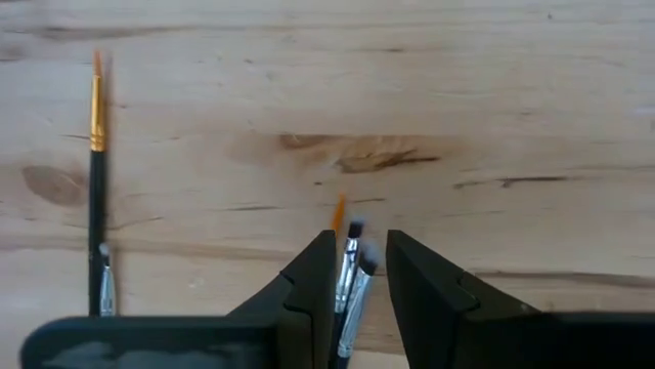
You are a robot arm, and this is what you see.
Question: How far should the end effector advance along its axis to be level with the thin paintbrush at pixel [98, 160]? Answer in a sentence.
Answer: To be level with the thin paintbrush at pixel [98, 160], the gripper must still advance 2 cm.

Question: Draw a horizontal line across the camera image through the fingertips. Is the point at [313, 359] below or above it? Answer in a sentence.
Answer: The point at [313, 359] appears below the fingertips in the camera image.

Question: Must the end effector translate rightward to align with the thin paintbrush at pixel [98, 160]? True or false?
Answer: False

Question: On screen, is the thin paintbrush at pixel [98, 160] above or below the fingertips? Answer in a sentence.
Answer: The thin paintbrush at pixel [98, 160] appears above the fingertips in the picture.

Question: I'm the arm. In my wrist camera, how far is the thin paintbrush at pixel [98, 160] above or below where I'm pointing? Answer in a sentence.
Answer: Relative to where the jaws point in the wrist view, the thin paintbrush at pixel [98, 160] is 2 cm up.

